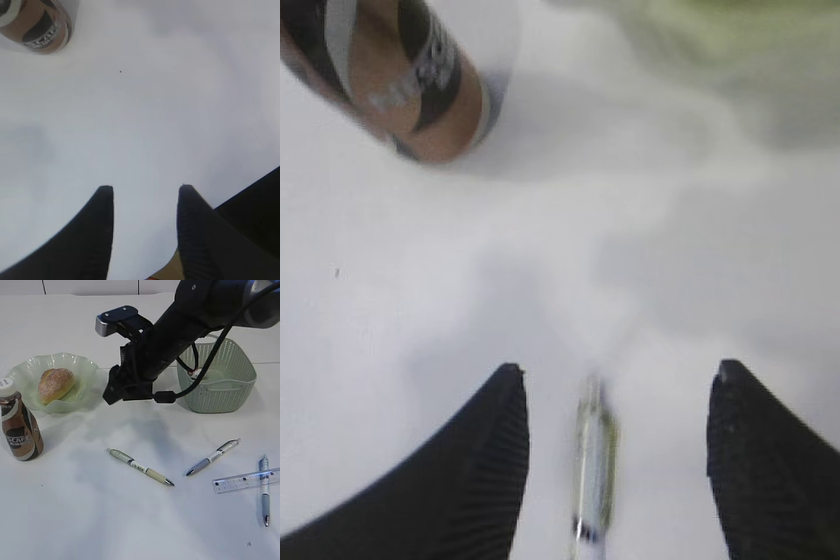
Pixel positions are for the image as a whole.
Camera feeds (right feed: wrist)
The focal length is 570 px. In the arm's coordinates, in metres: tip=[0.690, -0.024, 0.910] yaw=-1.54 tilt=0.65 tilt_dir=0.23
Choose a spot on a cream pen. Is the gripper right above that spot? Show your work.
Cream pen: pixel (593, 467)
Going straight down, the gripper lands at: (653, 378)
Gap right in the picture ≈ -0.024 m
Gap up in the picture ≈ -0.033 m
Picture right, in the arm's axes = (cos(yaw), sin(yaw)) = (cos(-1.54), sin(-1.54)) = (0.031, -1.000)
Picture up, in the arm's axes = (-sin(yaw), cos(yaw)) = (1.000, 0.031)
Move = gap right * picture right + gap up * picture up = -0.024 * (0.031, -1.000) + (-0.033) * (1.000, 0.031) = (-0.034, 0.023) m
Goal = tip + move = (0.690, -0.024) + (-0.034, 0.023) = (0.656, -0.001) m
Distance to move = sqrt((-0.034)^2 + 0.023^2) = 0.041 m
Lined up (within 0.02 m)? 0.041 >= 0.02, so no
